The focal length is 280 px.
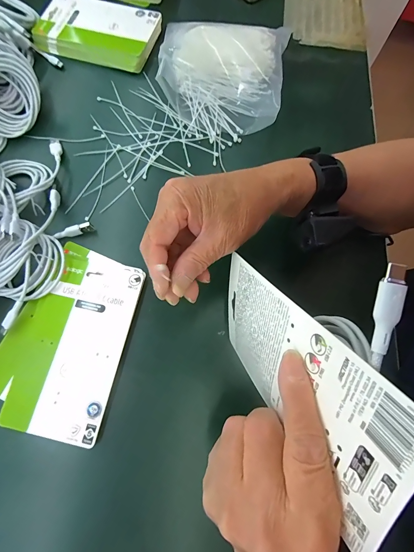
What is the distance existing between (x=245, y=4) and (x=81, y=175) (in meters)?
0.40

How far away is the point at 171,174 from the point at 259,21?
0.34 meters

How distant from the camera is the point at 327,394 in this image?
0.15 m

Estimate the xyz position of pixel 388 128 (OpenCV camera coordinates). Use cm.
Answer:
(101.6, -82.6, 157.9)

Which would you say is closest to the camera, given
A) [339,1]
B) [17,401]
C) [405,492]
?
[405,492]

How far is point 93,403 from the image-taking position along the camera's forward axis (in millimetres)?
287

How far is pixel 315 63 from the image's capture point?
1.382 feet

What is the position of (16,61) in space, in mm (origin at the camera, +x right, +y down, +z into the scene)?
(-235, -265, 339)

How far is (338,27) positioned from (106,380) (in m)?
0.61

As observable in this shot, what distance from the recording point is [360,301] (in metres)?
0.35

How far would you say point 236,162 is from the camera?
38.9cm

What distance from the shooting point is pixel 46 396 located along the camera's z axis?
28.6 cm

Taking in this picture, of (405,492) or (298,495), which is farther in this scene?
(298,495)

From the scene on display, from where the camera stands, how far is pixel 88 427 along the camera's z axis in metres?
0.28

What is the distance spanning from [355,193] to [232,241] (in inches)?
5.75

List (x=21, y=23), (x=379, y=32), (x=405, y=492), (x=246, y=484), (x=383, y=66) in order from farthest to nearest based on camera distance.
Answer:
(x=383, y=66)
(x=379, y=32)
(x=21, y=23)
(x=246, y=484)
(x=405, y=492)

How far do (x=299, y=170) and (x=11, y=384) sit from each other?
35.6 cm

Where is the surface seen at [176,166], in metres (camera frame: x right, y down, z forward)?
(-0.041, -0.146, 0.372)

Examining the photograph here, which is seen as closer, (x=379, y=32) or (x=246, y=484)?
(x=246, y=484)

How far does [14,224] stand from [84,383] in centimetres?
18.7

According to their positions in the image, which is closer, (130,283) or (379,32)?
(130,283)

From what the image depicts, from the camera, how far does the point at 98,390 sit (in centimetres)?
29.0

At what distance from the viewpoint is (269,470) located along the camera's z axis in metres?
0.16
